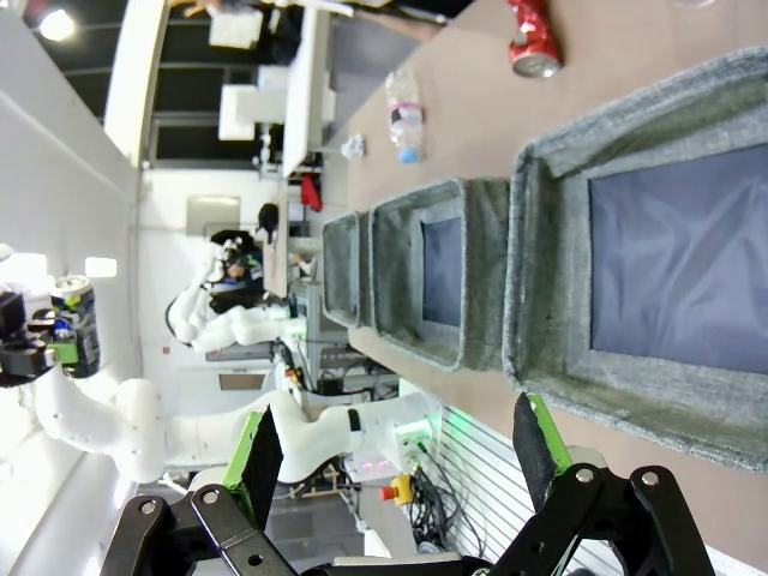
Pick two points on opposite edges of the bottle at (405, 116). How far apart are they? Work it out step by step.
Real size ≈ 5.7 cm
Endpoints: (389, 118), (423, 115)
Size in pixels = √((423 − 389)² + (118 − 115)²) = 34 px
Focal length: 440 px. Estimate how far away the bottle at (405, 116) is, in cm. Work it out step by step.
Depth = focal length × real size ÷ size in pixels = 440 × 5.7 ÷ 34 = 73.8 cm
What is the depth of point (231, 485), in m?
0.100
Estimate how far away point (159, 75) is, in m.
5.030
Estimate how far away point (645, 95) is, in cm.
22.5
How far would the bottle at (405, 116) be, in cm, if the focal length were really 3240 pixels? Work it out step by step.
Depth = focal length × real size ÷ size in pixels = 3240 × 5.7 ÷ 34 = 543.2 cm
